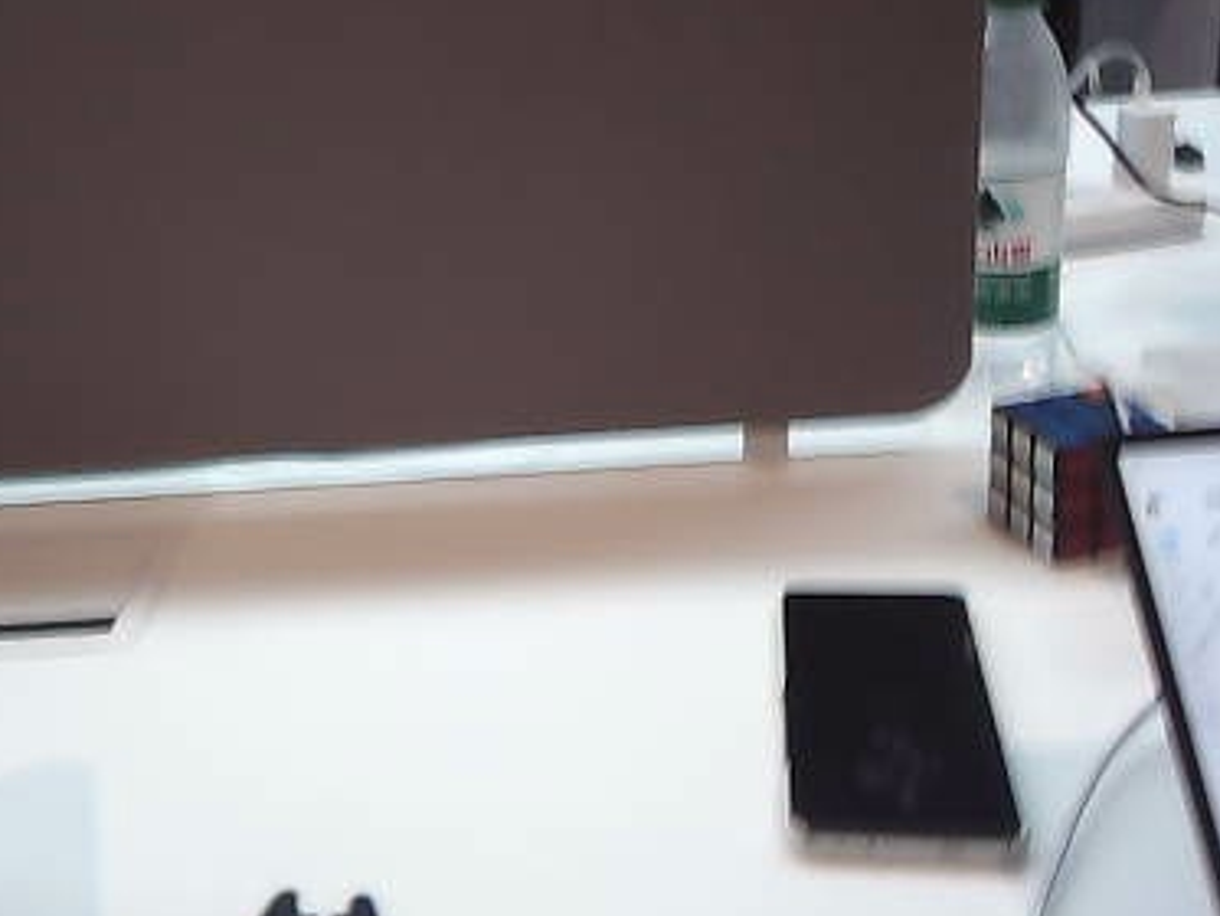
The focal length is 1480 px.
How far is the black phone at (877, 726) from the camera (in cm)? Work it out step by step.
Actual size ≈ 7.3 cm
Opposite edges: (783, 726), (995, 726)
Size in pixels = 995 − 783 = 212 px
Distance from the camera = focal length × actual size / size in pixels = 1480 × 7.3 / 212 = 51.0 cm
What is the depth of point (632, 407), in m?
0.740
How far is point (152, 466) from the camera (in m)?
0.769
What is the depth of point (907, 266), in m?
0.698
